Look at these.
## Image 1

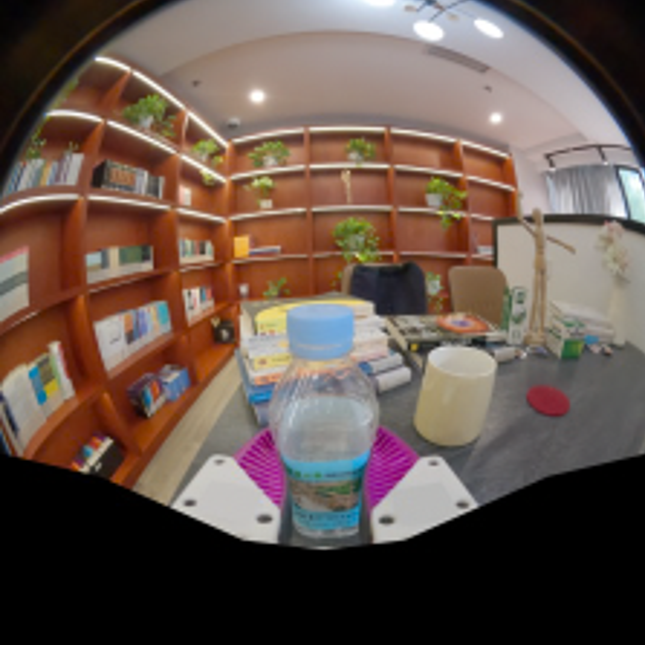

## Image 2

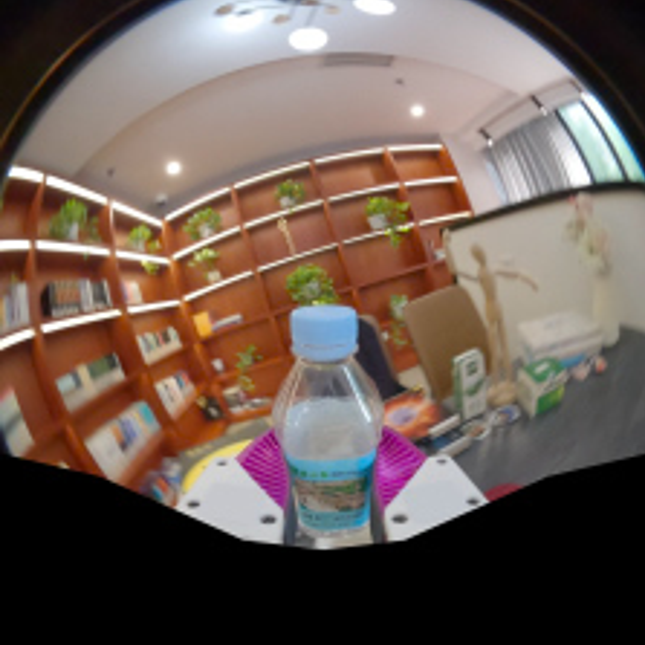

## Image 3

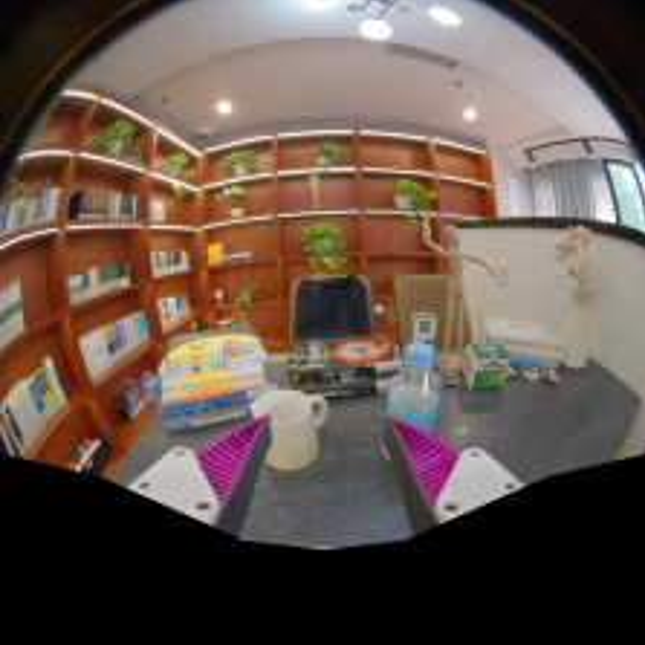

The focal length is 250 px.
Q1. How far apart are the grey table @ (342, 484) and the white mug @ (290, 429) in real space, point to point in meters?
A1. 0.10 m

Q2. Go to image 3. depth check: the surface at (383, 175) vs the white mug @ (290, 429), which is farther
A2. the surface at (383, 175)

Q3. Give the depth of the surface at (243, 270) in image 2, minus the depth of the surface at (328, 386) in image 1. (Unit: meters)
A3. 2.27 m

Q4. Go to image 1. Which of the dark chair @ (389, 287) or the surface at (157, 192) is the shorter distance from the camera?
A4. the dark chair @ (389, 287)

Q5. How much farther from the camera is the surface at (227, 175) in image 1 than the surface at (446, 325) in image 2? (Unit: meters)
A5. 1.08 m

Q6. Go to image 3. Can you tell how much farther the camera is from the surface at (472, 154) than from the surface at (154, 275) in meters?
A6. 0.33 m

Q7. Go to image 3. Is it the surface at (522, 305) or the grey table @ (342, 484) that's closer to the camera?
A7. the grey table @ (342, 484)

